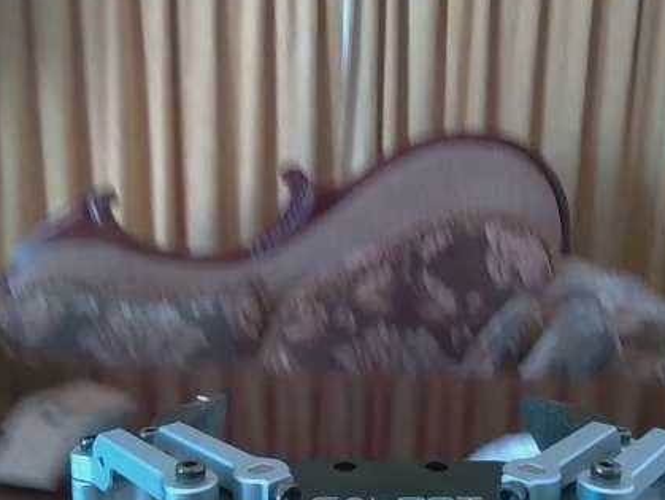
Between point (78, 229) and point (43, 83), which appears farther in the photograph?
point (43, 83)

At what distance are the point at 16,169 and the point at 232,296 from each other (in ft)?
4.214

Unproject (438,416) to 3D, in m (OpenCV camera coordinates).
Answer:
(0.094, 0.147, 0.541)

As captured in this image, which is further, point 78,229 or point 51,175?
point 51,175

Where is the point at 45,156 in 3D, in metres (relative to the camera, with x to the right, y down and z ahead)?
(-1.093, -0.357, 2.390)

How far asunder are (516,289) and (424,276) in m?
0.227

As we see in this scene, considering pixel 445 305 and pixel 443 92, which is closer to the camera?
pixel 445 305

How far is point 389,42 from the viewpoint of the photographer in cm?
226.6

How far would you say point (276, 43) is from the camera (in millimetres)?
2267

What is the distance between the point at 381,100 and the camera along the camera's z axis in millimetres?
2300

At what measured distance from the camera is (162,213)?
2380mm

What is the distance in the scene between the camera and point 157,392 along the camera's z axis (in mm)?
585

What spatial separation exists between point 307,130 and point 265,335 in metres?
0.930

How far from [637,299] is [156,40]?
1828mm

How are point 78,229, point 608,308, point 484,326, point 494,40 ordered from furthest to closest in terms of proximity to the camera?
point 494,40, point 78,229, point 484,326, point 608,308

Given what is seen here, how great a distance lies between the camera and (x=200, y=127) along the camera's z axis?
231.5cm

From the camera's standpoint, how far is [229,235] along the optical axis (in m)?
2.394

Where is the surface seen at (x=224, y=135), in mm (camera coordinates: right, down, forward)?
(-398, -424, 2328)

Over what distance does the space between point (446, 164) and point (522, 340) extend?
714 millimetres

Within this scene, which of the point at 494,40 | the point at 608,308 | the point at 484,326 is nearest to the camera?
the point at 608,308

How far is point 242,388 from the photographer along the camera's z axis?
0.605 meters

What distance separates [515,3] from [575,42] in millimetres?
260

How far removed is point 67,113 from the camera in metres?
2.355
